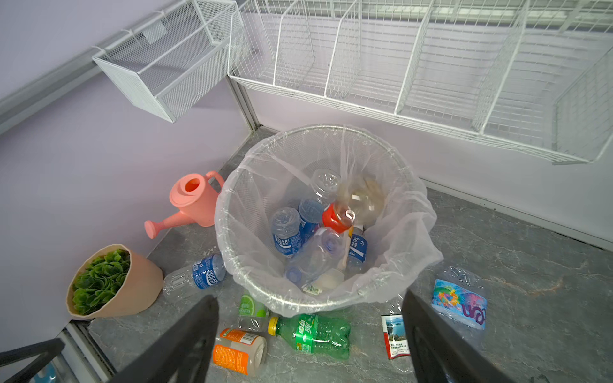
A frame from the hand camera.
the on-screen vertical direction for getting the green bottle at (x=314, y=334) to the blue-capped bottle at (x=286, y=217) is up
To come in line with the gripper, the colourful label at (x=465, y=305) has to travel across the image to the left.
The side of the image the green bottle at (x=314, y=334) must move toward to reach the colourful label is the right.
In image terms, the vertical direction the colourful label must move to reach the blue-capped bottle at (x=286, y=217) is up.
